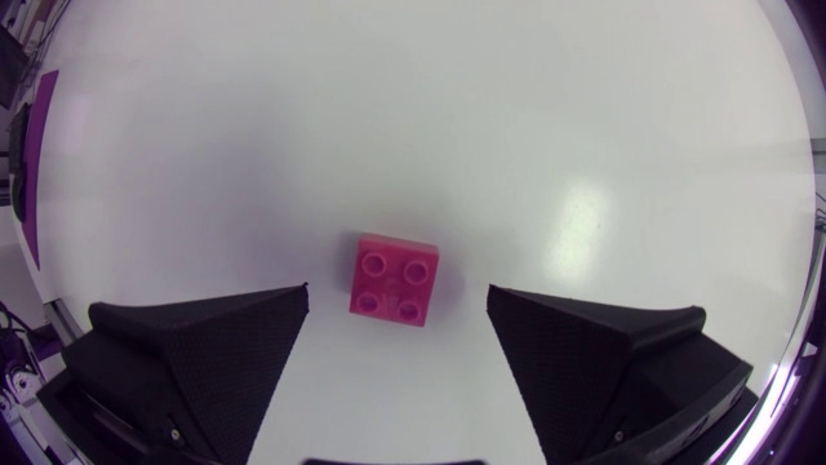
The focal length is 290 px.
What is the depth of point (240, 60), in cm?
12.9
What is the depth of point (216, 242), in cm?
13.7
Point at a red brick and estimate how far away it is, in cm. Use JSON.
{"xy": [394, 280], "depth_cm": 11.1}
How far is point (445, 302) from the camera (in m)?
0.13
